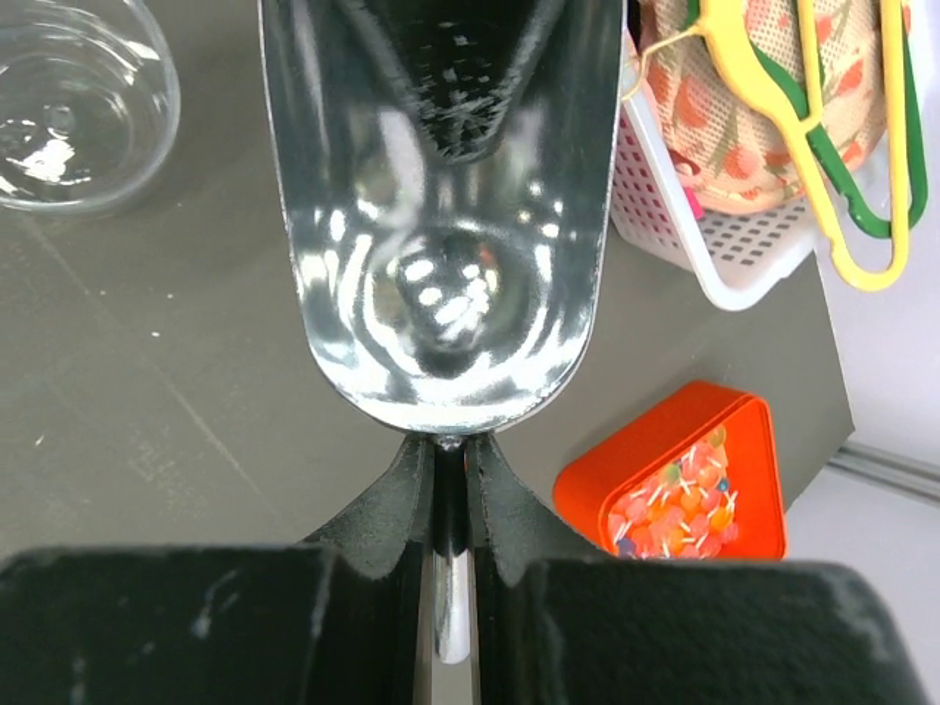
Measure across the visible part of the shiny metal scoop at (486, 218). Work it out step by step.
True size ≈ 6.1 cm
Edges: (285, 218), (607, 218)
Size in the image = 607 − 285 = 322 px
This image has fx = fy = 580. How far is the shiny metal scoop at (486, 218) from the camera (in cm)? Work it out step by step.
Distance from the camera = focal length × true size ÷ size in the image = 580 × 6.1 ÷ 322 = 11.0 cm
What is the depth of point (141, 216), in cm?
27.9
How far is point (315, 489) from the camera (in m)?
0.35
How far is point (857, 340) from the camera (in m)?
0.59
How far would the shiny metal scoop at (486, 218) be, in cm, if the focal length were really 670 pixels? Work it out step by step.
Distance from the camera = focal length × true size ÷ size in the image = 670 × 6.1 ÷ 322 = 12.7 cm
